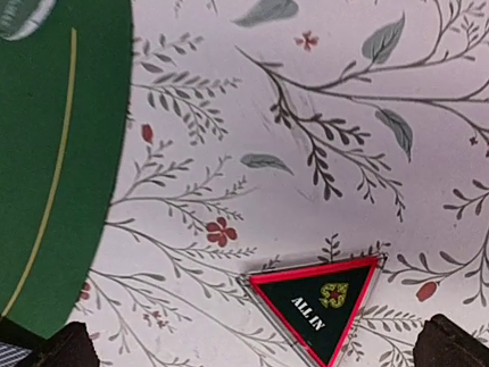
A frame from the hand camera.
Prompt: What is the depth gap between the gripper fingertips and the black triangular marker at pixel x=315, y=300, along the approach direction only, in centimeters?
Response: 5.7 cm ahead.

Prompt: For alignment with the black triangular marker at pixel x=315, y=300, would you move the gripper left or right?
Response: Should be right.

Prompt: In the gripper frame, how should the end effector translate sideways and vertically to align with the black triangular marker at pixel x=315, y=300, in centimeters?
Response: Shift 2.8 cm right and 4.5 cm down.

